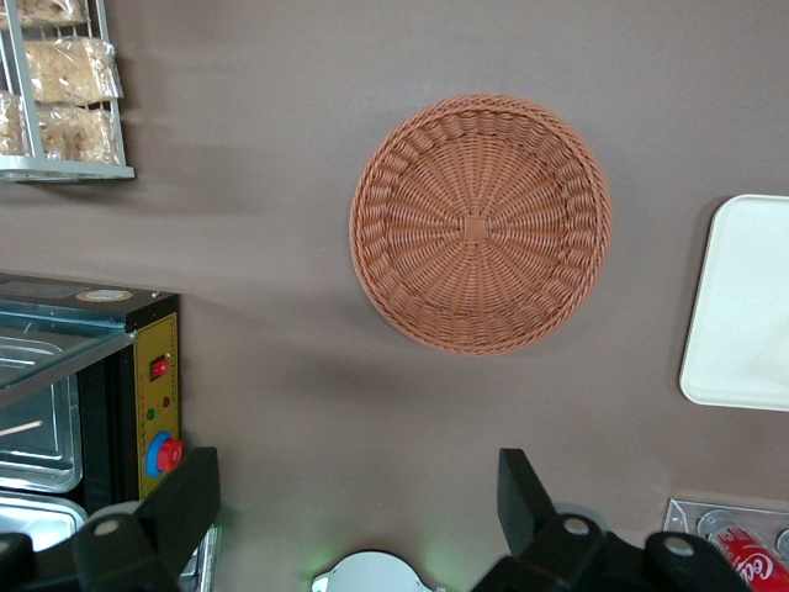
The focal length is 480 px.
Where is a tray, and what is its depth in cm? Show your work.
Location: (741, 308)
Edges: (734, 197), (734, 406)
Span in the image = 406 - 197 = 209 px
Real span ≈ 26.6 cm
Depth = focal length × real span / span in the image = 480 × 26.6 / 209 = 61.1 cm
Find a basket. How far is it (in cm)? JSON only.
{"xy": [480, 225], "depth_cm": 57.8}
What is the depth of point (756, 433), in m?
0.626
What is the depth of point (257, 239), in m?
0.619
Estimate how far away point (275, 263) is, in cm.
62.4
